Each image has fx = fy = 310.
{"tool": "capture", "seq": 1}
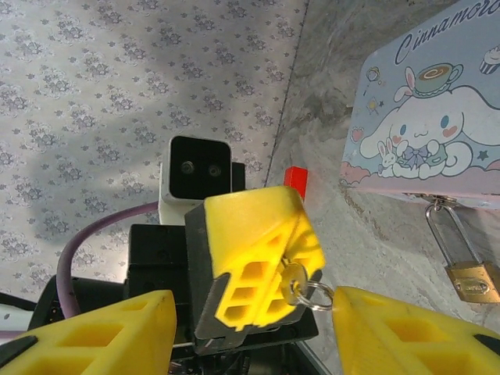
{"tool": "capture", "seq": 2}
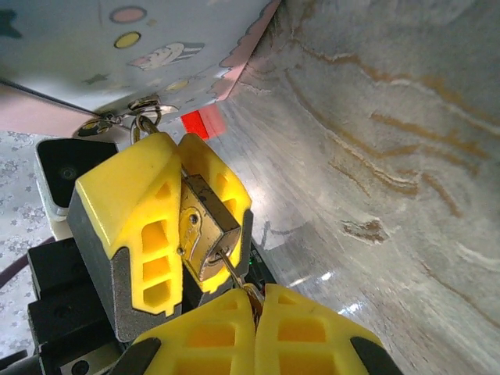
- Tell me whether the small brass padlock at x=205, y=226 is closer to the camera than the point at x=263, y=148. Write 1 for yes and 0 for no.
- 1
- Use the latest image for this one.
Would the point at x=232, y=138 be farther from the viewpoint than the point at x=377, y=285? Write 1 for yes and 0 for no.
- 1
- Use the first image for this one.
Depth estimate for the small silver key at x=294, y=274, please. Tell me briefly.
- The depth is 12.0 cm.
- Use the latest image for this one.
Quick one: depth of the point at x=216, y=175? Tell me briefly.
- 11.1 cm from the camera.
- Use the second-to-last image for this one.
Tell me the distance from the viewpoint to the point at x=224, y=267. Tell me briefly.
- Maybe 10.8 cm.
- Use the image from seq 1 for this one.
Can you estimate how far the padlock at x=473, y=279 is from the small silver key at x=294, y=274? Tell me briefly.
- The distance is about 15.9 cm.
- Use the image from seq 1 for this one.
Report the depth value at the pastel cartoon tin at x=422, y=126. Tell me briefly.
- 20.5 cm or so.
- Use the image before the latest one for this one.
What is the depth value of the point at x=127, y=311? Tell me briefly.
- The camera is 7.6 cm from the point at x=127, y=311.
